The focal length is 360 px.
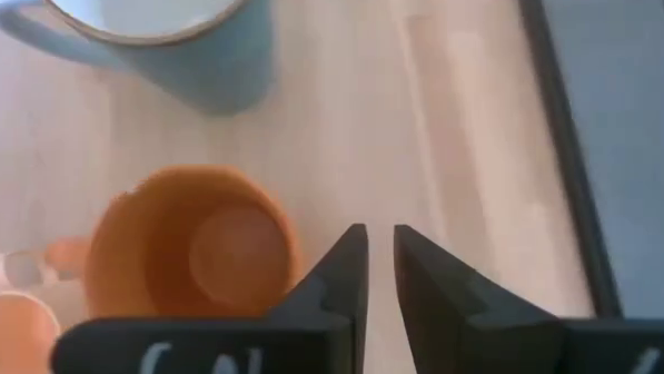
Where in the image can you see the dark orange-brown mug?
[190,251]

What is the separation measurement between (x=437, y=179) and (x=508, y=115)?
0.118 m

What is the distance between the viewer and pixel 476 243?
400 mm

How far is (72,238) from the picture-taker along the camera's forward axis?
0.374m

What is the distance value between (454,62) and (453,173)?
131 mm

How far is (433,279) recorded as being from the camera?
0.072 m

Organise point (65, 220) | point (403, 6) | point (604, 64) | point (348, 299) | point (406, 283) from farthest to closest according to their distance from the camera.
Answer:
point (604, 64) > point (403, 6) > point (65, 220) > point (406, 283) > point (348, 299)

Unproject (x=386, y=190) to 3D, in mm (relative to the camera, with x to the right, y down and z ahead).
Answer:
(60, 4, 400)

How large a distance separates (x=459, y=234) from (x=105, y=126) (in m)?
0.400

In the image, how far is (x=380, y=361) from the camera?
14.84 inches

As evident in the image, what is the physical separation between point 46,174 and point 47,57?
0.127 meters

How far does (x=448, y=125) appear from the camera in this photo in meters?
0.413

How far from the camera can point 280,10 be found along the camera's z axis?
0.417 m

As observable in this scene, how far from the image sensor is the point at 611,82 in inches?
40.02

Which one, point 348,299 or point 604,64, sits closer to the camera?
point 348,299

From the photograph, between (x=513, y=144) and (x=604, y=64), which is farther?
(x=604, y=64)

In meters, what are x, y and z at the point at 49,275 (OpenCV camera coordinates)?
(-0.261, 0.082, 0.340)

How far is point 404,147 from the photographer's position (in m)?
0.407
